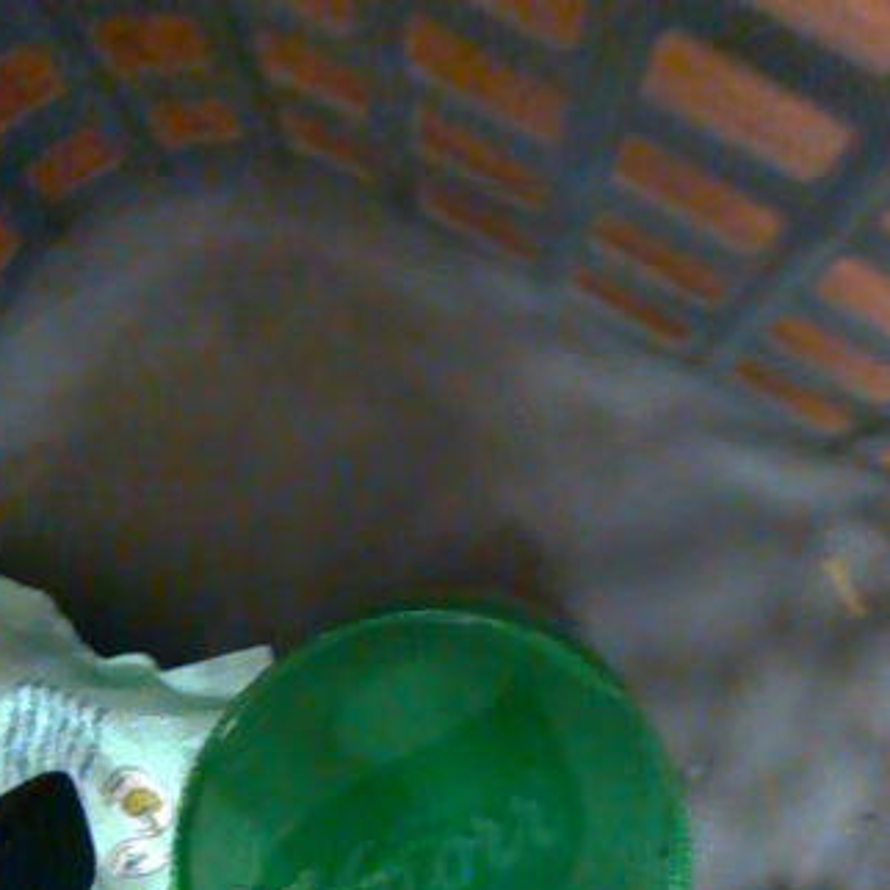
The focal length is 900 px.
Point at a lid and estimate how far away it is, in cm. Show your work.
Position in the image: (435, 838)
Opposite edges: (183, 801), (681, 801)
Size in pixels = 681 - 183 = 498 px
Actual size: about 6.4 cm
Distance = focal length * actual size / size in pixels = 900 * 6.4 / 498 = 11.6 cm
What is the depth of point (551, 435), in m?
0.199
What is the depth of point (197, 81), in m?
0.166
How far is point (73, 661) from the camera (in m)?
0.160
